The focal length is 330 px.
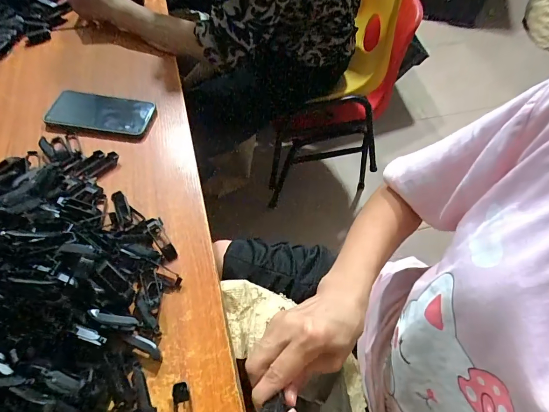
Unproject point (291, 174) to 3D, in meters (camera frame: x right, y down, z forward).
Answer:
(0.054, -0.104, 1.088)

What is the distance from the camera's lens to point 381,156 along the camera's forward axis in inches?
50.51

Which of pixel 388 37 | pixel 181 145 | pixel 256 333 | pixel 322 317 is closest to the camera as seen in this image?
pixel 322 317

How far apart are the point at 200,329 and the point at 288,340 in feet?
0.515

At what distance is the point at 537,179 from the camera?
0.219 m

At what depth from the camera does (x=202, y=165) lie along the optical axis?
3.412ft

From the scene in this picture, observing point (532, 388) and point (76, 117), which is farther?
point (76, 117)

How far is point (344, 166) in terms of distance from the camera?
3.570ft

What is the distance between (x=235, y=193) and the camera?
1.138 m

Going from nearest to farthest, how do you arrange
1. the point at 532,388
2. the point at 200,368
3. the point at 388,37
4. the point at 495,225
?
the point at 532,388
the point at 495,225
the point at 200,368
the point at 388,37

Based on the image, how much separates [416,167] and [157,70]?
49.7 cm

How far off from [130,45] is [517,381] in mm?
769

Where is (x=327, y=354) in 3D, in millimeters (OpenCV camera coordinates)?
(42, 118, 266)

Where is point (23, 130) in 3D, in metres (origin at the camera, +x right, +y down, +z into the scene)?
(-0.402, -0.121, 0.533)

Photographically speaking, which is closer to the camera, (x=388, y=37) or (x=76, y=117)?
(x=76, y=117)

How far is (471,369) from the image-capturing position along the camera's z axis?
234 mm

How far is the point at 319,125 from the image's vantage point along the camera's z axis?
3.013 feet

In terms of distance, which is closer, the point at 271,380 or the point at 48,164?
the point at 271,380

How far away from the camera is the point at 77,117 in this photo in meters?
0.541

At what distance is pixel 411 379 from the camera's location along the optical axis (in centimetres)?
31.1

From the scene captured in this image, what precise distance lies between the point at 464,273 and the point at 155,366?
31.7cm

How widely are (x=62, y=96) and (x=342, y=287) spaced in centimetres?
55.5

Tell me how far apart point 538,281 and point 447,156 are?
150mm
